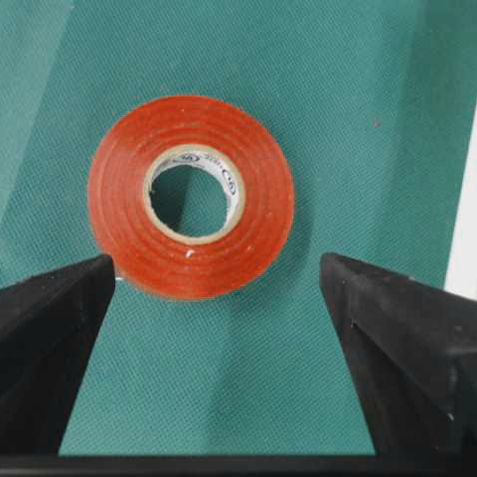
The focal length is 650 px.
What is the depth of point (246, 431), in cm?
23.6
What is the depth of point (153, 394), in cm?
23.2
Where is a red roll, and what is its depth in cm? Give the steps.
Pixel: (198, 131)
Edge pixels: (88, 198), (293, 198)
Apparent size = 293 - 88 = 205 px
Actual size ~ 7.3 cm
Depth = focal length * actual size / apparent size = 650 * 7.3 / 205 = 23.1 cm
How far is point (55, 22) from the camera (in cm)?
25.0
